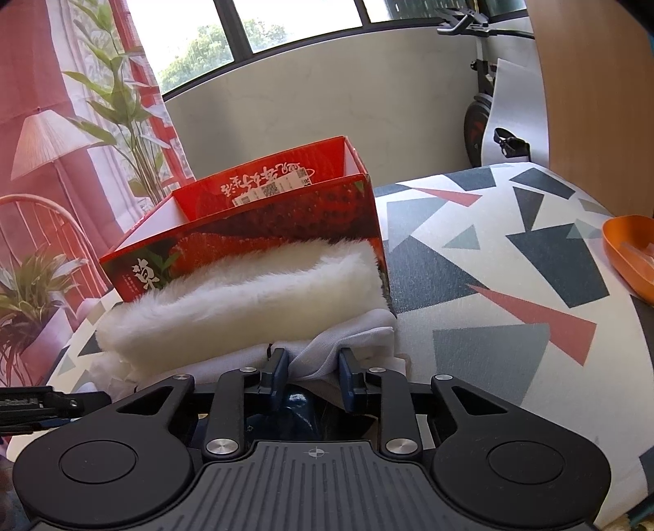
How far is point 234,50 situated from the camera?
1.369 m

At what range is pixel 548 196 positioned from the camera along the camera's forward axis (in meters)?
0.371

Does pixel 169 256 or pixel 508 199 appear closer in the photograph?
pixel 169 256

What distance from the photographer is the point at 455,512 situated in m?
0.037

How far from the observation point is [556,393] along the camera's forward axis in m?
0.159

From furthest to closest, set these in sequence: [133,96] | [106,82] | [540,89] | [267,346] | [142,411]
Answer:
1. [540,89]
2. [133,96]
3. [106,82]
4. [267,346]
5. [142,411]

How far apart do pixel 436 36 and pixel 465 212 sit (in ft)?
5.145

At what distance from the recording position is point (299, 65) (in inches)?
52.37

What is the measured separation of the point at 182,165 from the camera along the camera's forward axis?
0.885m

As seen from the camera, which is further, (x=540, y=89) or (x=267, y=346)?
(x=540, y=89)

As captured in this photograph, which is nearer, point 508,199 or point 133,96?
point 508,199

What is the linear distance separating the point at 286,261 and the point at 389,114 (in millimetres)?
1619

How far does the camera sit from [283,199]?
0.819ft

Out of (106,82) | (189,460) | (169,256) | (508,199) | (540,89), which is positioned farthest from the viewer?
(540,89)

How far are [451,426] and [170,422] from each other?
6.9 centimetres

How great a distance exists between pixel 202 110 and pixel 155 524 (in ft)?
6.148

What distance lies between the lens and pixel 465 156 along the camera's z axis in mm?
1577

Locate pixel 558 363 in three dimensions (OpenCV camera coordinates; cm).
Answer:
(19.4, 6.1, 17.7)

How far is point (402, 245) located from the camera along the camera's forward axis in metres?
0.378

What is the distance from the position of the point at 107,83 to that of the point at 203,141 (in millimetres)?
1081

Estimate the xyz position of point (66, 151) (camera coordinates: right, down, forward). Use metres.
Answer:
(-0.536, -0.293, 0.452)

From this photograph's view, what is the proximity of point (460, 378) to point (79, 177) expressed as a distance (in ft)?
2.499

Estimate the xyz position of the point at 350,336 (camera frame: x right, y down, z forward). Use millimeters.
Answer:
(19, 25, 147)
